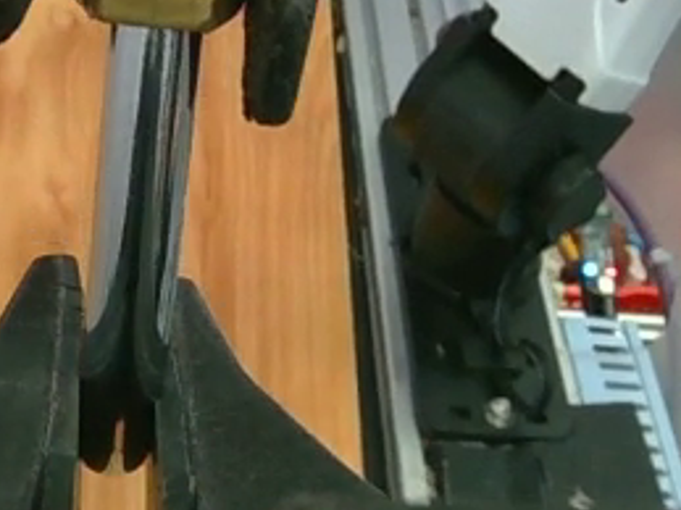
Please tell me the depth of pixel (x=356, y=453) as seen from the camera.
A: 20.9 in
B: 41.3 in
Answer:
A: 20.9 in
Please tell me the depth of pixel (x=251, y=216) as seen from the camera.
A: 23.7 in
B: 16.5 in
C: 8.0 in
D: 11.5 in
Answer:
A: 23.7 in
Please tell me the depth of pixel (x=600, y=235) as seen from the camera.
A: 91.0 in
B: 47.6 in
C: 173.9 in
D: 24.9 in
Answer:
D: 24.9 in
